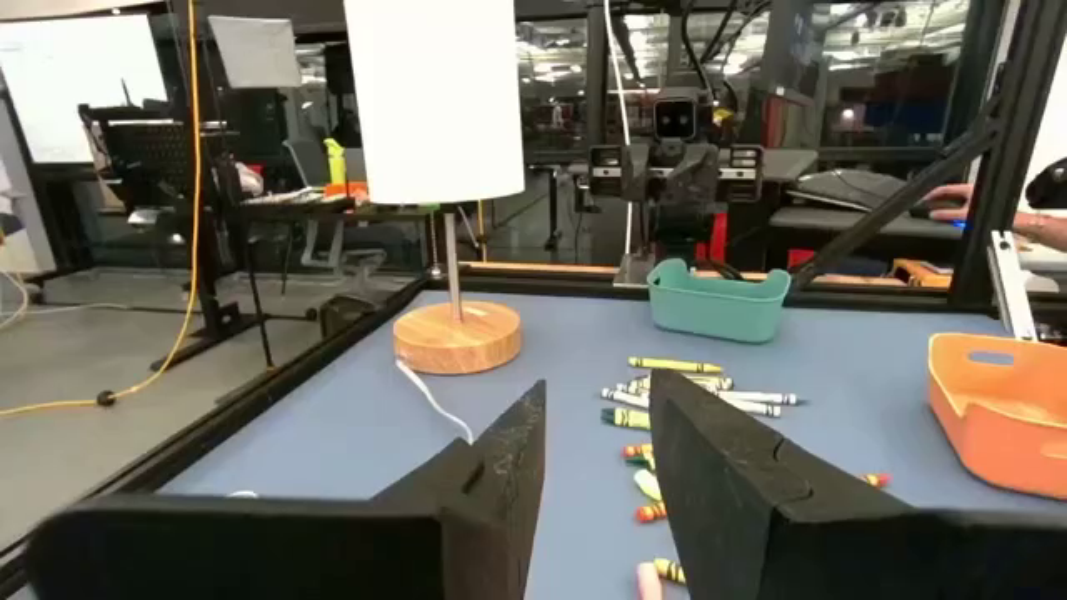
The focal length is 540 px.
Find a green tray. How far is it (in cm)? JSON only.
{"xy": [727, 309], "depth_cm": 59.4}
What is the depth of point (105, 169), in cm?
217.1
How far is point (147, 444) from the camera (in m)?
1.834
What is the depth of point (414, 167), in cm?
47.0
